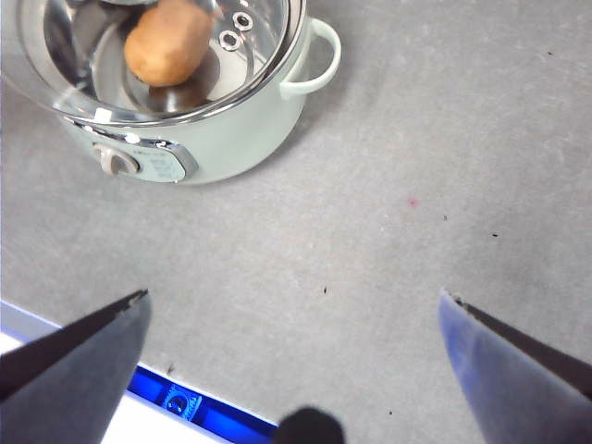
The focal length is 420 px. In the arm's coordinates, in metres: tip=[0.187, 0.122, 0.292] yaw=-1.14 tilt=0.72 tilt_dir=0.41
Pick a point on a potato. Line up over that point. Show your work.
Potato: at (168, 45)
Going straight down, the gripper lands at: (293, 349)
Error right in the picture ≈ -0.117 m
Error up in the picture ≈ 0.250 m
Picture right, in the arm's axes = (cos(yaw), sin(yaw)) = (cos(-1.14), sin(-1.14)) = (0.418, -0.909)
Picture up, in the arm's axes = (-sin(yaw), cos(yaw)) = (0.909, 0.418)
Move = error right * picture right + error up * picture up = -0.117 * (0.418, -0.909) + 0.250 * (0.909, 0.418) = (0.178, 0.211) m
New position = tip + move = (0.187, 0.122) + (0.178, 0.211) = (0.365, 0.333) m
Distance to move = sqrt(0.178^2 + 0.211^2) = 0.276 m
Already lined up (within 0.02 m)? 0.276 >= 0.02, so no
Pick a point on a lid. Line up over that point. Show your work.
Lid: at (267, 38)
Going straight down, the gripper lands at: (293, 349)
Error right in the picture ≈ -0.034 m
Error up in the picture ≈ 0.288 m
Picture right, in the arm's axes = (cos(yaw), sin(yaw)) = (cos(-1.14), sin(-1.14)) = (0.418, -0.909)
Picture up, in the arm's axes = (-sin(yaw), cos(yaw)) = (0.909, 0.418)
Move = error right * picture right + error up * picture up = -0.034 * (0.418, -0.909) + 0.288 * (0.909, 0.418) = (0.248, 0.151) m
New position = tip + move = (0.187, 0.122) + (0.248, 0.151) = (0.435, 0.273) m
Distance to move = sqrt(0.248^2 + 0.151^2) = 0.290 m
Already lined up (within 0.02 m)? 0.290 >= 0.02, so no
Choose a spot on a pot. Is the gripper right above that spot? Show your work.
Pot: at (232, 129)
Going straight down, the gripper lands at: (293, 349)
Error right in the picture ≈ -0.057 m
Error up in the picture ≈ 0.169 m
Picture right, in the arm's axes = (cos(yaw), sin(yaw)) = (cos(-1.14), sin(-1.14)) = (0.418, -0.909)
Picture up, in the arm's axes = (-sin(yaw), cos(yaw)) = (0.909, 0.418)
Move = error right * picture right + error up * picture up = -0.057 * (0.418, -0.909) + 0.169 * (0.909, 0.418) = (0.130, 0.122) m
New position = tip + move = (0.187, 0.122) + (0.130, 0.122) = (0.317, 0.244) m
Distance to move = sqrt(0.130^2 + 0.122^2) = 0.178 m
Lined up (within 0.02 m)? 0.178 >= 0.02, so no
